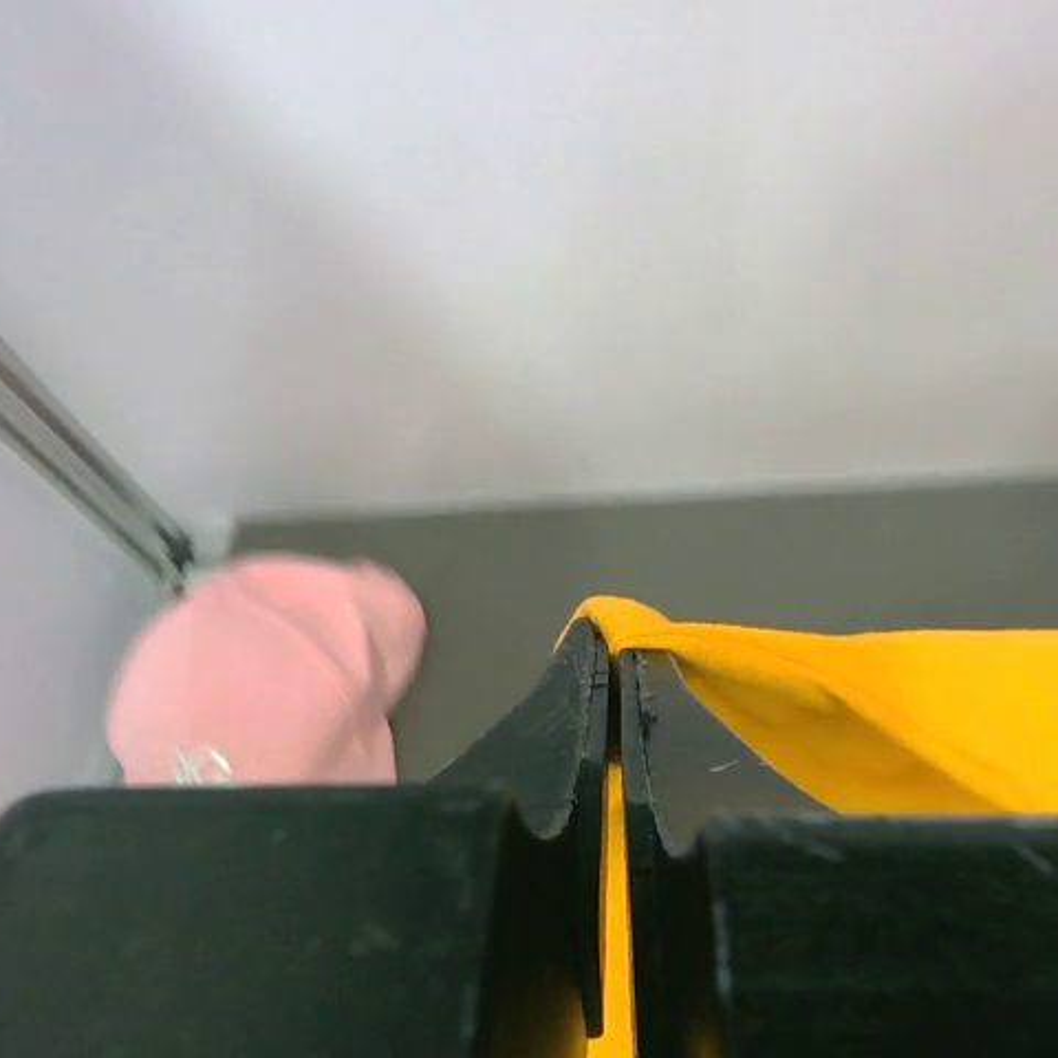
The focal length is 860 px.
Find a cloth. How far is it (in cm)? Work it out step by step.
Location: (274, 673)
Edge pixels: (122, 670), (413, 670)
Size in the image = 413 - 122 = 291 px
True size ≈ 16.7 cm
Depth = focal length * true size / size in the image = 860 * 16.7 / 291 = 49.4 cm
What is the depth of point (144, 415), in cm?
56.1
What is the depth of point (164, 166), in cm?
40.8
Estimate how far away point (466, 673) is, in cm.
57.0
